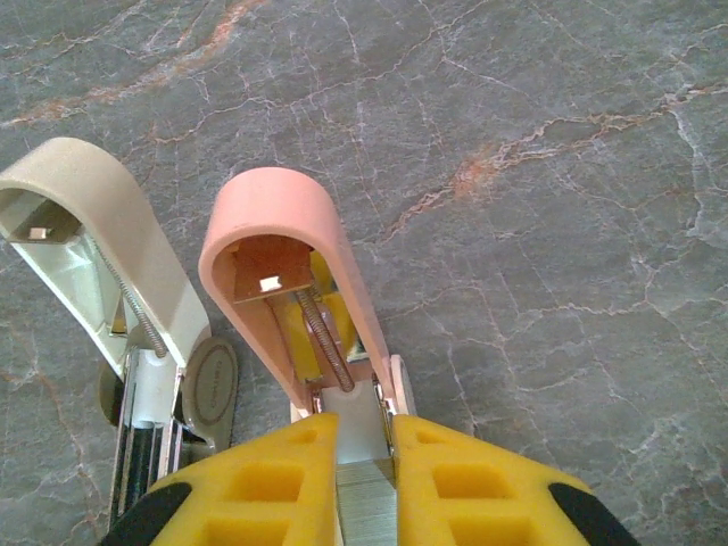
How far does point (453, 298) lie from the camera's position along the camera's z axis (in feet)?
0.420

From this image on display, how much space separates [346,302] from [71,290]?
6.5 cm

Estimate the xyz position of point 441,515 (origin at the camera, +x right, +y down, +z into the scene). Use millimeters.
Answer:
(9, 32, 57)

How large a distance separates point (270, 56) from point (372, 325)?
0.395 ft

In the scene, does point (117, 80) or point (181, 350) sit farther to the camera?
point (117, 80)

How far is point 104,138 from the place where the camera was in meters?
0.165

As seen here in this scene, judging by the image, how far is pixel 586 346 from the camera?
0.119 metres

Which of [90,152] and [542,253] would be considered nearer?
[90,152]

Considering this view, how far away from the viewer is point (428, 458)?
7.1cm

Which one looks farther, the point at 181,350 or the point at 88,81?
the point at 88,81

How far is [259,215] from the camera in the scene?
67 millimetres

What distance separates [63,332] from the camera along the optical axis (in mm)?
146

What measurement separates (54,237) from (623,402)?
13.4 centimetres

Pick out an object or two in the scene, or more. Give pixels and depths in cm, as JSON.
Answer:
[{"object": "pink stapler", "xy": [286, 262], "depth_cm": 7.6}]

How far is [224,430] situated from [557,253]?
0.107 metres

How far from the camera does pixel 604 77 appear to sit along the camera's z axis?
138mm

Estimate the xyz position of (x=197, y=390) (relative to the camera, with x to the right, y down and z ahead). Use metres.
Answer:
(-0.043, 0.030, 0.110)

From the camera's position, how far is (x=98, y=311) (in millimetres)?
105
